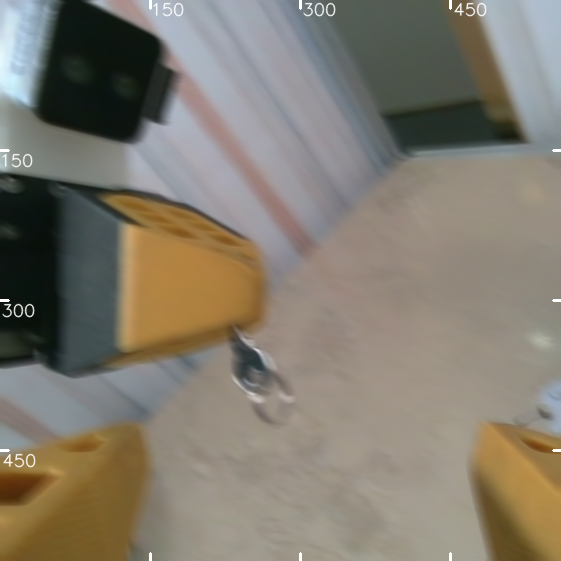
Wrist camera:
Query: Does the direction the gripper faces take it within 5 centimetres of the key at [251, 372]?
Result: Yes.
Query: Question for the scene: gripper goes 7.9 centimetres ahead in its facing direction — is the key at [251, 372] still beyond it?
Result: No.
